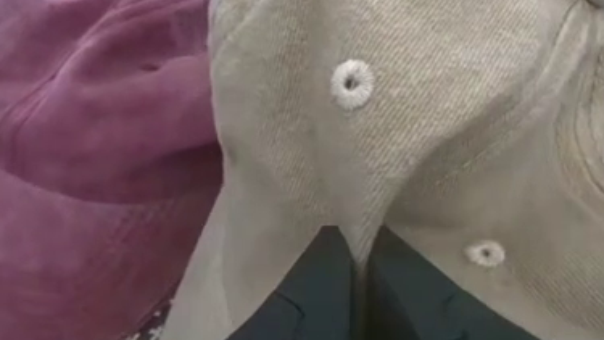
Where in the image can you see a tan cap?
(467, 107)

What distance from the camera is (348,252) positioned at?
91 millimetres

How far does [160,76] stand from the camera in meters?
0.204

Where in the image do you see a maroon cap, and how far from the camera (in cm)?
[55, 140], 20.2 cm

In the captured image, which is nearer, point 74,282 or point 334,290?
point 334,290

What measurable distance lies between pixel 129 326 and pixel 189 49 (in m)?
0.127

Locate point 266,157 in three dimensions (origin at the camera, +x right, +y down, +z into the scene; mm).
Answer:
(-8, -3, 116)

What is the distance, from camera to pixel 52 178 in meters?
0.209

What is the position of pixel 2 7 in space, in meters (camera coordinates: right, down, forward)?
(-0.124, -0.068, 0.214)

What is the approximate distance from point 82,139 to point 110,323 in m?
0.086

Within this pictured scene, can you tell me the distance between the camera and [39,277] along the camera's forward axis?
211mm

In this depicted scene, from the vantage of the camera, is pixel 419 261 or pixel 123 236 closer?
pixel 419 261

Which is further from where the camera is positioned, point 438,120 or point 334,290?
point 438,120

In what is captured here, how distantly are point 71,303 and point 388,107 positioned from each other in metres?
0.181

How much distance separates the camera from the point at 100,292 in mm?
227

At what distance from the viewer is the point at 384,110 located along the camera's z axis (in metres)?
0.099

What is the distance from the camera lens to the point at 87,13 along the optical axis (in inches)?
8.09

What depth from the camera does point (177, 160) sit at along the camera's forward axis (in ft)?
0.720

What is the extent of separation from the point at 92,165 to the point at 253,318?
0.159 metres
